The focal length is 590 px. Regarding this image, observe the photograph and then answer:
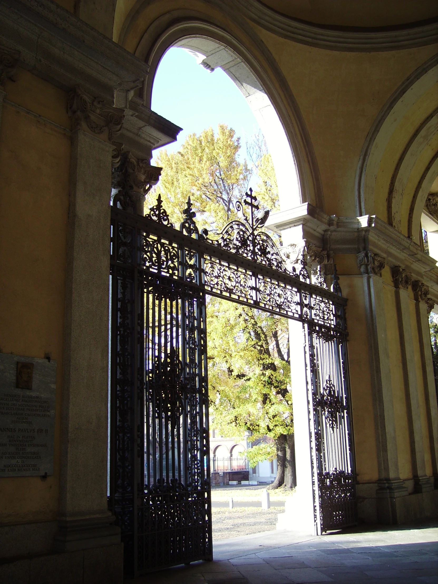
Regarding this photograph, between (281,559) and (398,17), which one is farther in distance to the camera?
(398,17)

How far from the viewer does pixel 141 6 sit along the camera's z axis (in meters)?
7.51

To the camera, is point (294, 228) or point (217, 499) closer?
point (294, 228)

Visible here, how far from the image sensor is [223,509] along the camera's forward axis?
50.1 feet

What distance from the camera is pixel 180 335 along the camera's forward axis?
22.8 ft

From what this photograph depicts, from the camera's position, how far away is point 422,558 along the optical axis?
634 cm

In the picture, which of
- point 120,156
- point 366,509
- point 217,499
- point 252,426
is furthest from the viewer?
point 217,499

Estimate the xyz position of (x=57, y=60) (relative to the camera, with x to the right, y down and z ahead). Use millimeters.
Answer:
(-1498, -2151, 5512)

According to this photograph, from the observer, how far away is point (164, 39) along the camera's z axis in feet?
26.3

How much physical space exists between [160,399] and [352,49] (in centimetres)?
770

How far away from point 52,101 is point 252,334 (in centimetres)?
995

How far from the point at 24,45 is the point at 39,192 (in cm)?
130

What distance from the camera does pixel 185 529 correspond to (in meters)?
6.28

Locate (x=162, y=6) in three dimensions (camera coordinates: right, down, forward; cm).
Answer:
(-75, -380, 790)

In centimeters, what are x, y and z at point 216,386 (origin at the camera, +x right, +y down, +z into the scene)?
(-5, 231, 1445)

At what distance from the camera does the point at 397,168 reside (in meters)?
11.7

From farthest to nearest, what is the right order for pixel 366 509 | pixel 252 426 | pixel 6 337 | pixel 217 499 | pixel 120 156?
1. pixel 217 499
2. pixel 252 426
3. pixel 366 509
4. pixel 120 156
5. pixel 6 337

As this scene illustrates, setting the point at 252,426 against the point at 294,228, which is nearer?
the point at 294,228

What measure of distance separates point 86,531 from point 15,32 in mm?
4289

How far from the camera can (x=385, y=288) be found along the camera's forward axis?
11.0 meters

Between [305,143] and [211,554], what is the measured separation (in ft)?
23.0

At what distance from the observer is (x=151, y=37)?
25.2 ft

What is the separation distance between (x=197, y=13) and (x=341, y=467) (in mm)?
7165
